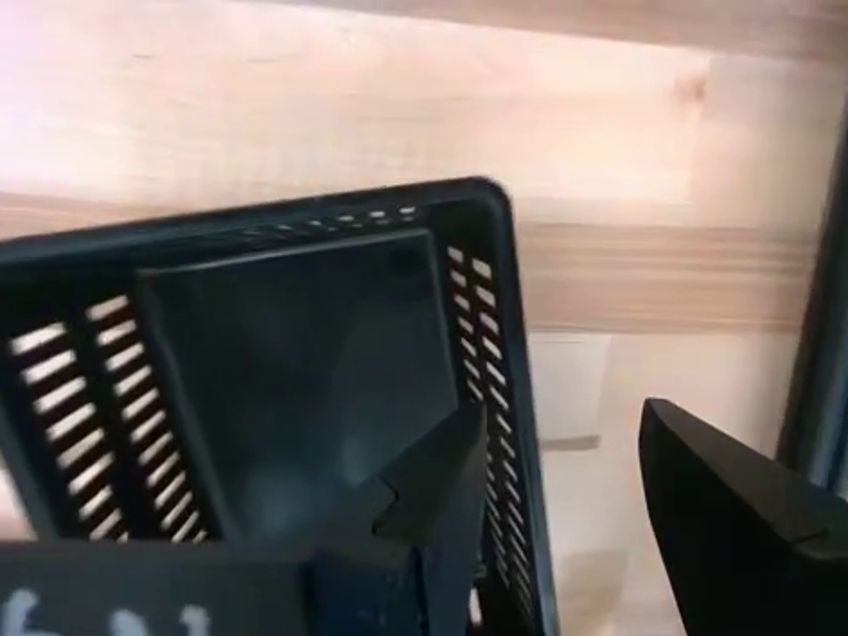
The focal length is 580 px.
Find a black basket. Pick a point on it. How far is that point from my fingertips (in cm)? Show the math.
Where the fingertips would meet: pixel (564, 423), depth ≈ 10.9 cm
Black basket: pixel (119, 322), depth ≈ 15.2 cm
Ahead = object depth - fingertip depth = 15.2 - 10.9 = 4.3 cm
Right of the fingertips ≈ -11.3 cm
Down from the fingertips ≈ -1.9 cm
Straight-line distance = √(ahead² + right² + down²) = √(4.3² + (-11.3)² + (-1.9)²) = 12.2 cm
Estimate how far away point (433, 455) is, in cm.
7.9
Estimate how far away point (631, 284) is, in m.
0.207
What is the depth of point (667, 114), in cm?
19.0
